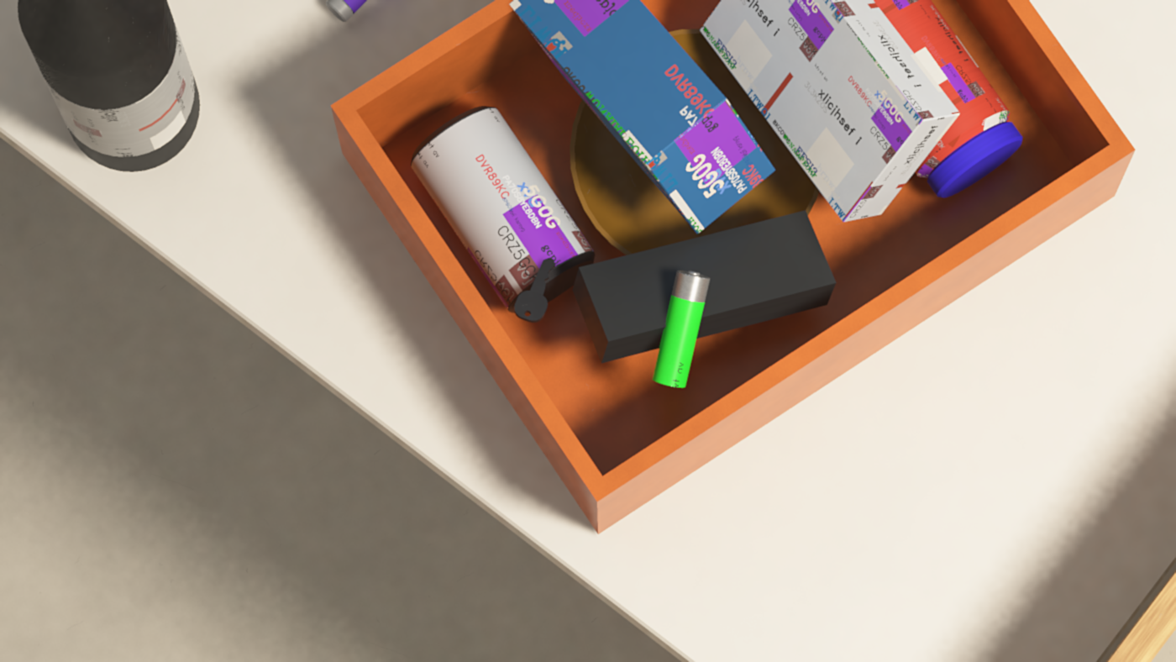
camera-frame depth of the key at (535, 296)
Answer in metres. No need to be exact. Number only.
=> 2.8
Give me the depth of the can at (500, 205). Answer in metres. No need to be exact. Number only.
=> 2.8
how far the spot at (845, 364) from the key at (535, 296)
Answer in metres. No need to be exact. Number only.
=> 0.2
